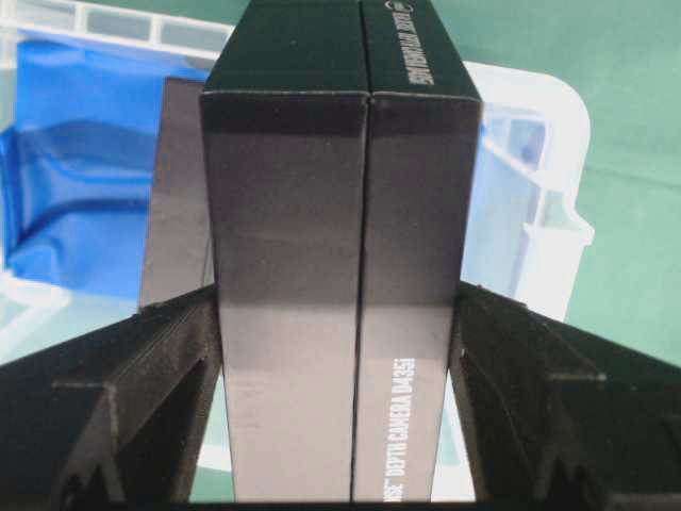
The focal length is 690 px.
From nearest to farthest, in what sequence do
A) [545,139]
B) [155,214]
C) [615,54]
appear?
[545,139], [155,214], [615,54]

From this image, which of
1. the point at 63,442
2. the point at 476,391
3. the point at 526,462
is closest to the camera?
the point at 63,442

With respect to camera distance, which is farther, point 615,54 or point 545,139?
point 615,54

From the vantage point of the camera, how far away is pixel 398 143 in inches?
4.87

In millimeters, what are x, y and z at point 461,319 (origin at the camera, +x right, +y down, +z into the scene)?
(25, 11, 137)

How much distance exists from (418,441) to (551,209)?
0.487ft

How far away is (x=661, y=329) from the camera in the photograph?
453 mm

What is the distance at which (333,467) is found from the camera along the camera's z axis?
0.543 ft

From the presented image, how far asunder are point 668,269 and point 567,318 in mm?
70

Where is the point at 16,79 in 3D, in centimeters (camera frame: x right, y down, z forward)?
(-20.5, -12.0, 44.3)

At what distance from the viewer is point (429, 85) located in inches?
4.82

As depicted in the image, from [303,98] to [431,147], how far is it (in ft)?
0.082

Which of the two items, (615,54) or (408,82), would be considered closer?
(408,82)

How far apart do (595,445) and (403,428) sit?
0.269ft

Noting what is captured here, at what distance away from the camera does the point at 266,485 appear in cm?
16.7

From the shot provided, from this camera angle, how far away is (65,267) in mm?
471

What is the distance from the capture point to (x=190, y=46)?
0.854 ft

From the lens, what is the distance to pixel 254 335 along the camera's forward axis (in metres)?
0.146

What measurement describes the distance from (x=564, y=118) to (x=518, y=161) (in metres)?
0.057

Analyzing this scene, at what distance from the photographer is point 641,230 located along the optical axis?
1.434 feet

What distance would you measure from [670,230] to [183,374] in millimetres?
394

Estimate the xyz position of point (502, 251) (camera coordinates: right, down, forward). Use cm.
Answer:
(8.2, -0.7, 34.0)

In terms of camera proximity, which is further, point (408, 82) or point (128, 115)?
point (128, 115)
